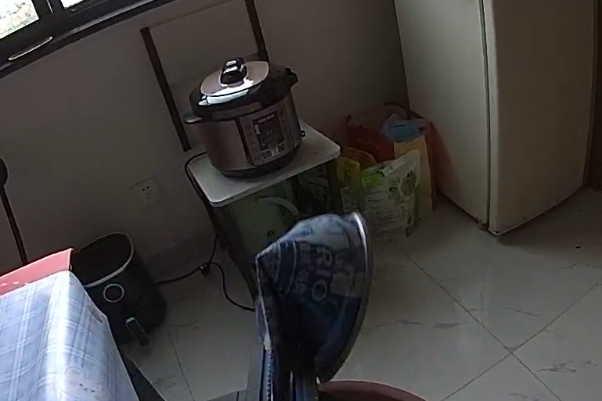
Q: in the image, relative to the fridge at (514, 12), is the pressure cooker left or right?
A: left
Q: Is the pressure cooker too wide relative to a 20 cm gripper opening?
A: Yes.
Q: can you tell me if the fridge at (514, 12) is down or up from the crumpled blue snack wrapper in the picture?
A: up
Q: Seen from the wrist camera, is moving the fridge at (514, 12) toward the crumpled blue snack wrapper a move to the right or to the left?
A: left
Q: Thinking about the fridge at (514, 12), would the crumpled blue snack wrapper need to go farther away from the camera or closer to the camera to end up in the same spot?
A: farther
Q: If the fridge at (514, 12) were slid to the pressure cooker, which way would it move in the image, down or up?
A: down
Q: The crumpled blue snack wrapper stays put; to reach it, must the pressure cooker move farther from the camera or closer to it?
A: closer
